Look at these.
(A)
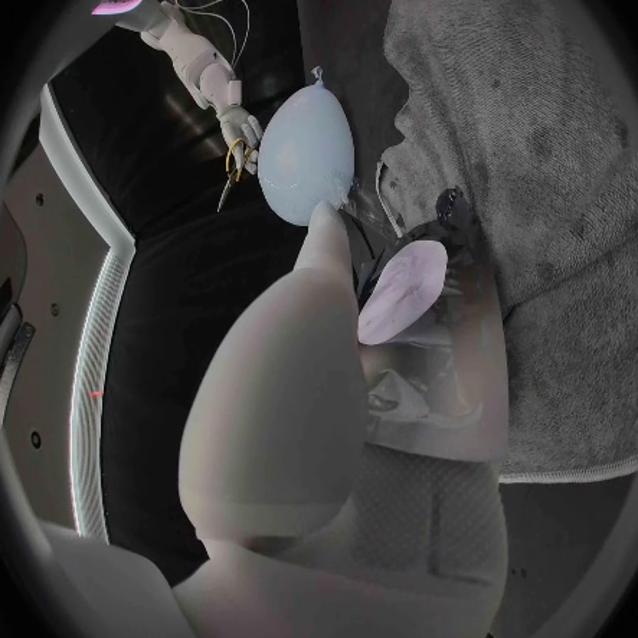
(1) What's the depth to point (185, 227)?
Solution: The distance from the camera to point (185, 227) comes out to 1.156 metres.
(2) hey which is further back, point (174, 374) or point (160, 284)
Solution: From the camera's viewpoint, the farther of point (174, 374) and point (160, 284) is point (160, 284).
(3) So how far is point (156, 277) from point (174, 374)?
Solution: As the crow flies, point (156, 277) to point (174, 374) is 0.638 metres.
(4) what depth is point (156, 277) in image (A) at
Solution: Point (156, 277) in image (A) appears at a camera distance of 1.051 metres.
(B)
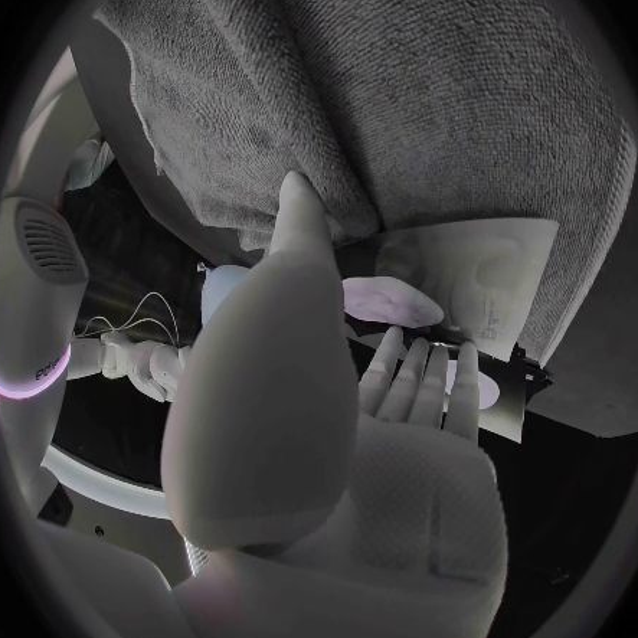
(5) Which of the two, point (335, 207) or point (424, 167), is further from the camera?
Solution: Between point (335, 207) and point (424, 167), the one lying at greater depth is point (335, 207).
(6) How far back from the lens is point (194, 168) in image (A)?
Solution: By my estimate, point (194, 168) in image (A) is 1.050 metres from the camera.
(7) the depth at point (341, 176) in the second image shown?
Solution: Seen from the camera, point (341, 176) in the second image shown lies at a depth of 0.073 metres.
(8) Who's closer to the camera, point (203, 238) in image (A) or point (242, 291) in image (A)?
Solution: The nearer to the camera, of point (203, 238) in image (A) and point (242, 291) in image (A), is point (242, 291) in image (A).
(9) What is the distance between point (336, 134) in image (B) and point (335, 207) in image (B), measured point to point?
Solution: Measured in 3D, the distance from point (336, 134) in image (B) to point (335, 207) in image (B) is 0.027 metres.
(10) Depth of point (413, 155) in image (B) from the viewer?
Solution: By my estimate, point (413, 155) in image (B) is 0.054 metres from the camera.
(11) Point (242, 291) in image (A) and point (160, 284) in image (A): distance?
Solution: From point (242, 291) in image (A) to point (160, 284) in image (A) it is 0.676 metres.
